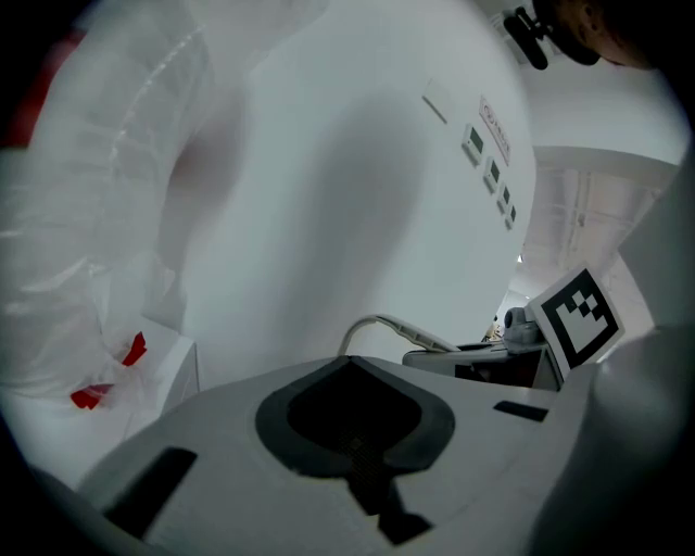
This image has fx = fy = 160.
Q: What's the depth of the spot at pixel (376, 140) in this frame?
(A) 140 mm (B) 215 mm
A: B
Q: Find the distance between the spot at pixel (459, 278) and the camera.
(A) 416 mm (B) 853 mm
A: A
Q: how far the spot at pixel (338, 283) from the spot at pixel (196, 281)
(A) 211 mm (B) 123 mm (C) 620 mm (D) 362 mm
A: A
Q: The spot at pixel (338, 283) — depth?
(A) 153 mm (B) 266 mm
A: B
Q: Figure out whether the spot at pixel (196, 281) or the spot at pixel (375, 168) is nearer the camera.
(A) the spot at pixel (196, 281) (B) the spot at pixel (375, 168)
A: A
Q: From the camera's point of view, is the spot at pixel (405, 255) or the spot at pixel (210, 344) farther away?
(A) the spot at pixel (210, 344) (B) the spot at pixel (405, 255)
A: B
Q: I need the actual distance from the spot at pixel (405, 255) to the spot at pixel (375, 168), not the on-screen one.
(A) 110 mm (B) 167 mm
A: B
